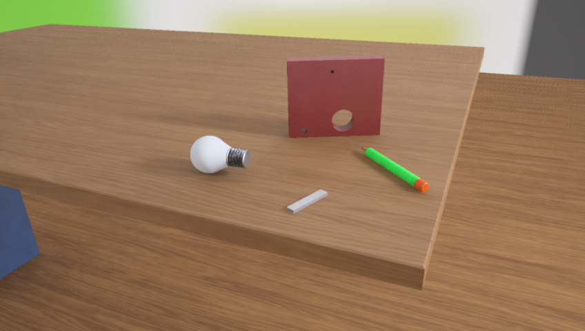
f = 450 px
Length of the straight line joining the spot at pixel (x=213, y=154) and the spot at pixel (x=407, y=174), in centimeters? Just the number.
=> 25.8
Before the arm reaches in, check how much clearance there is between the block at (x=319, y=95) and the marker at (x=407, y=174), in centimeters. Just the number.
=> 6.4
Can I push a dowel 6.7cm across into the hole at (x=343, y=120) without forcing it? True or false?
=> false
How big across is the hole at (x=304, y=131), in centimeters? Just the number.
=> 0.9
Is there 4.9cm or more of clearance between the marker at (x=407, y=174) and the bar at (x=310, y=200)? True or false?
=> true
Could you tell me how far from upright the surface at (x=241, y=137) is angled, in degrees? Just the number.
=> 90
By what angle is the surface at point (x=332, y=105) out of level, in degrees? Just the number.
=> 90
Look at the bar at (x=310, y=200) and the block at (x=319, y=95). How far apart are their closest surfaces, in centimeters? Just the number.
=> 18.8
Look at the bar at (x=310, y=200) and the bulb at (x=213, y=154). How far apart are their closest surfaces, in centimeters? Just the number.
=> 10.0
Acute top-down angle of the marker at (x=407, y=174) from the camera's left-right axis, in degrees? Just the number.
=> 65
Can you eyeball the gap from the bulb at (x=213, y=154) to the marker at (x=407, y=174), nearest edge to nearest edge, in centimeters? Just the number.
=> 17.3
